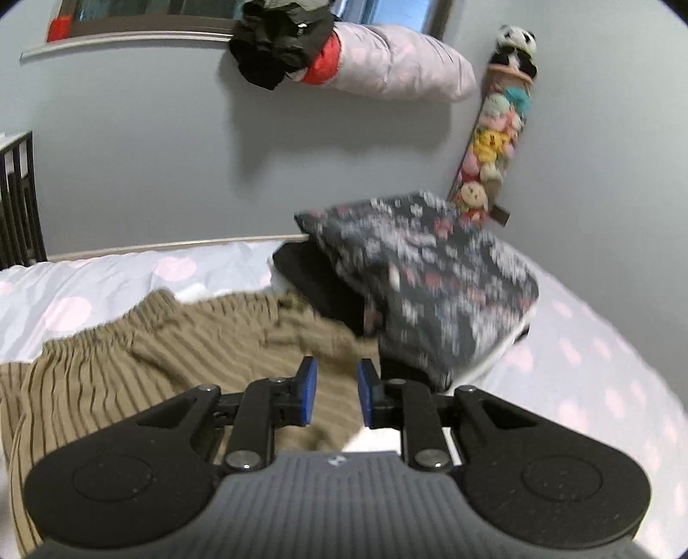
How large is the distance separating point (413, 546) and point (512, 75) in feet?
6.763

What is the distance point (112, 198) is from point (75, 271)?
933mm

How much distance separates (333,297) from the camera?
11.72 inches

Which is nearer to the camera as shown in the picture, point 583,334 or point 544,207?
point 583,334

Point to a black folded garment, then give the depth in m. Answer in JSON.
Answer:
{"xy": [318, 284], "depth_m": 0.316}

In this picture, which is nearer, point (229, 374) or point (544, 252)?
point (229, 374)

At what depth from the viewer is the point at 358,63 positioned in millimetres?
957

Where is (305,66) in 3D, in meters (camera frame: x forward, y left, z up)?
(0.859, 0.124, 0.721)

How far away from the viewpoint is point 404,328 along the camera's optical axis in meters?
0.240

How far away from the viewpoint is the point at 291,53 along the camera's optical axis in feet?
2.608

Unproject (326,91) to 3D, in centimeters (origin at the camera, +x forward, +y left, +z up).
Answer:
(121.4, 7.7, 85.7)

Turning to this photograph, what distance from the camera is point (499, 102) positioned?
1.467 m

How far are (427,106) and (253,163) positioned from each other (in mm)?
971

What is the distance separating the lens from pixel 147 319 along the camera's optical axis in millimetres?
238

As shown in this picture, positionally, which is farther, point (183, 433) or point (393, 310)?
point (393, 310)

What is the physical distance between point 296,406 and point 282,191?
1470 mm

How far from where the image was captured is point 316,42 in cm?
81.7

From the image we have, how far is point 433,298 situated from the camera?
268 mm
